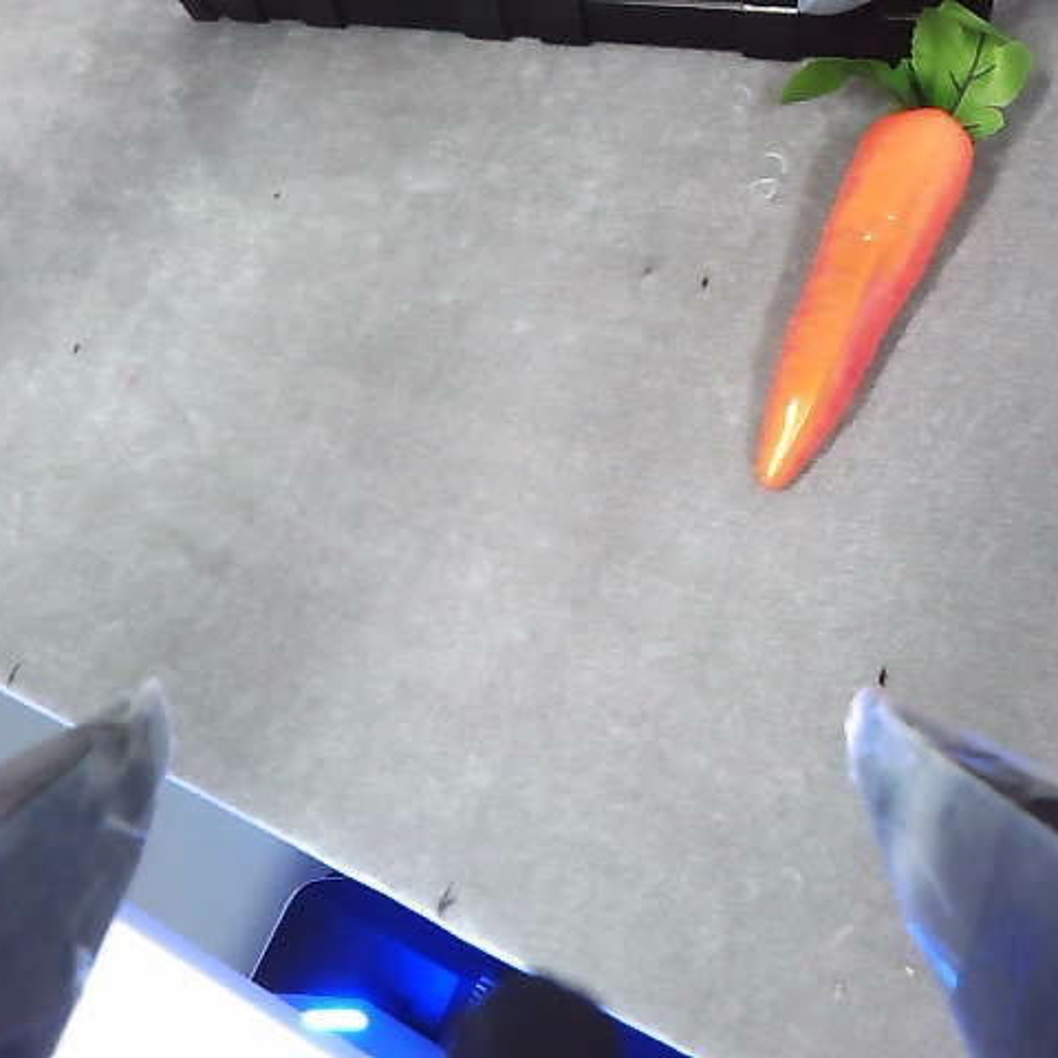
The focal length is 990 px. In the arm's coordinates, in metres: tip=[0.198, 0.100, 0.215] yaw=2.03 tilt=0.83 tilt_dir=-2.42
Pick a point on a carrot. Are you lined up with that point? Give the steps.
Carrot: pixel (854, 287)
Spot straight below the gripper: (689, 870)
Error right in the image ≈ 0.072 m
Error up in the image ≈ 0.181 m
Image right, in the arm's axes = (cos(yaw), sin(yaw)) = (cos(2.03), sin(2.03)) = (-0.443, 0.896)
Image up, in the arm's axes = (-sin(yaw), cos(yaw)) = (-0.896, -0.443)
Move = error right · image right + error up · image up = 0.072 · (-0.443, 0.896) + 0.181 · (-0.896, -0.443) = (-0.194, -0.016) m
Goal = tip + move = (0.198, 0.100) + (-0.194, -0.016) = (0.004, 0.084) m
Length of the move = √((-0.194)² + (-0.016)²) = 0.195 m
Lined up (within 0.02 m)? 0.195 ≥ 0.02, so no
